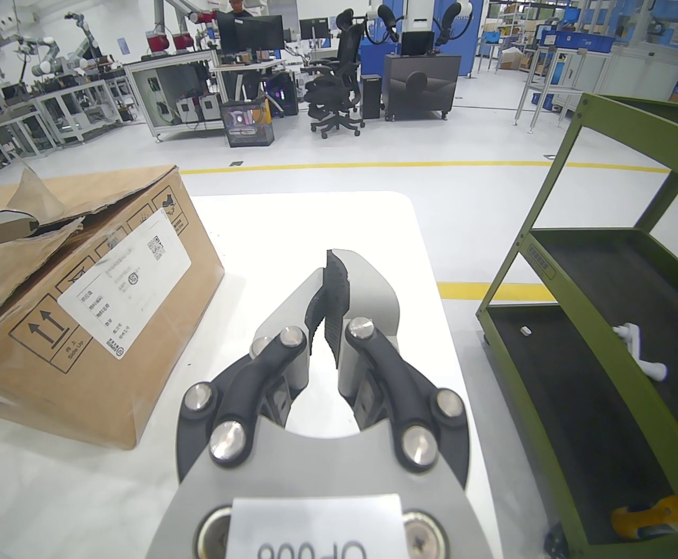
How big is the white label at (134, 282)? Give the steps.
Physical size: about 12.0 cm
Edges: (86, 331), (179, 238)
Apparent size = sqrt((179 - 86)^2 + (331 - 238)^2) = 132 px
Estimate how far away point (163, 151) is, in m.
2.834
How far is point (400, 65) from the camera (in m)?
2.580
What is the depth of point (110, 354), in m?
0.202
